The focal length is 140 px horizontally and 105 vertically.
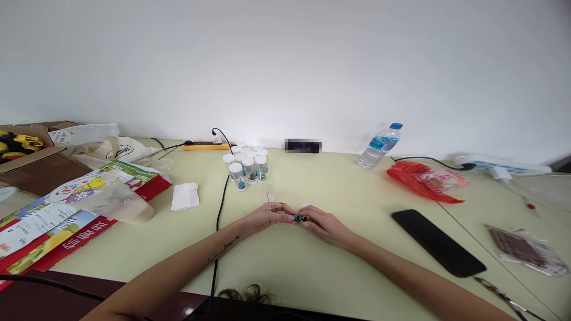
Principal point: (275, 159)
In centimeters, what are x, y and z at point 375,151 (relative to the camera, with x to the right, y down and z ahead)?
(37.2, -3.9, 52.7)

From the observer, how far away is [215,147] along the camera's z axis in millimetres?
659

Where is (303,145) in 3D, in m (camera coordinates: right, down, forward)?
(0.129, -0.081, 0.651)

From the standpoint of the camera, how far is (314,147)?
0.632 meters

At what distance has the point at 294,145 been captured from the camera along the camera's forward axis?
0.671 meters

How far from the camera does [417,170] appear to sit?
1.658ft

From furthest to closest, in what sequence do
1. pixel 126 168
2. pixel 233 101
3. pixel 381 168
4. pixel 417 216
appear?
pixel 233 101, pixel 381 168, pixel 126 168, pixel 417 216

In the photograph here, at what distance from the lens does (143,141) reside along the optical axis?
717 mm

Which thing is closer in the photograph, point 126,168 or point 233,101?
point 126,168

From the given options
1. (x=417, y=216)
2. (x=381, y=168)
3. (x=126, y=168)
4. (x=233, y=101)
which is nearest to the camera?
(x=417, y=216)

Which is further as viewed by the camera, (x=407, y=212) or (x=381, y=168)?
(x=381, y=168)

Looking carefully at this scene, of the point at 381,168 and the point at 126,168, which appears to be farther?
the point at 381,168

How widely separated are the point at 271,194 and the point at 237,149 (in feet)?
0.715

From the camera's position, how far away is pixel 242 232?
0.309 m

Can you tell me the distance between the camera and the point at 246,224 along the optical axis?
12.25 inches

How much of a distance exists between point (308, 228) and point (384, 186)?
0.355 metres

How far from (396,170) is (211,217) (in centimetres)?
60.2

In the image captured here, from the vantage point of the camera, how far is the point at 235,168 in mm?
368

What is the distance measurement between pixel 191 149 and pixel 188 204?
36.9cm

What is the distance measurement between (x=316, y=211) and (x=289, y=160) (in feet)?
1.043

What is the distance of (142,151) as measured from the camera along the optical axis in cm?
58.3

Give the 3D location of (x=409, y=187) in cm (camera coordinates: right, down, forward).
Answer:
(42.8, 12.1, 45.0)

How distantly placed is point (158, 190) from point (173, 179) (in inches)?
2.59
